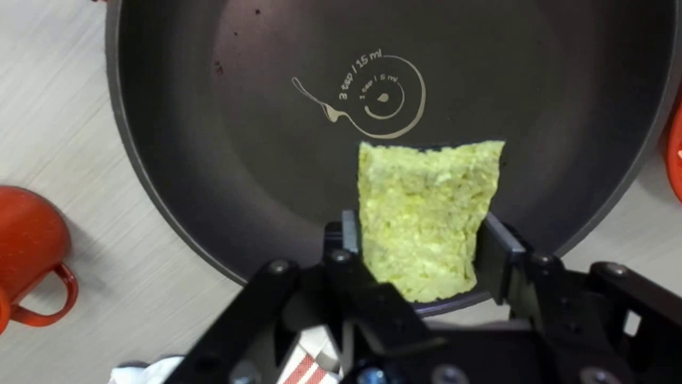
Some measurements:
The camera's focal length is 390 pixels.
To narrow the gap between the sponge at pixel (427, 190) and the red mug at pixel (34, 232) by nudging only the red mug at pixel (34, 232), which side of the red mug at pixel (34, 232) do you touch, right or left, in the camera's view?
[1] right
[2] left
[2] left
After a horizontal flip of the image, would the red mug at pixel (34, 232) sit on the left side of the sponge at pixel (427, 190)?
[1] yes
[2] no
[2] no
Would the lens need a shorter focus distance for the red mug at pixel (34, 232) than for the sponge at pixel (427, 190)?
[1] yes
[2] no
[2] no
